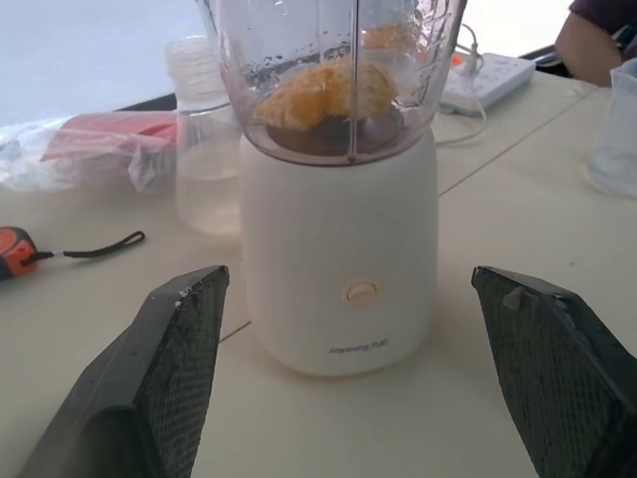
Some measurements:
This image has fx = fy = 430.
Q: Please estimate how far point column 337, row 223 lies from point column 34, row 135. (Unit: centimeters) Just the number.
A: 40.1
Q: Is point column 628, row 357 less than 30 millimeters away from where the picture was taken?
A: No.
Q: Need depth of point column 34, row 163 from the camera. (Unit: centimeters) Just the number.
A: 45.8
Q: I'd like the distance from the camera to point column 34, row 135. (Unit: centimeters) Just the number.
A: 44.6
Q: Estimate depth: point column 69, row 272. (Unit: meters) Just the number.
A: 0.377
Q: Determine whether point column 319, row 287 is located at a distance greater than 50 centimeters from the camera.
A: No.
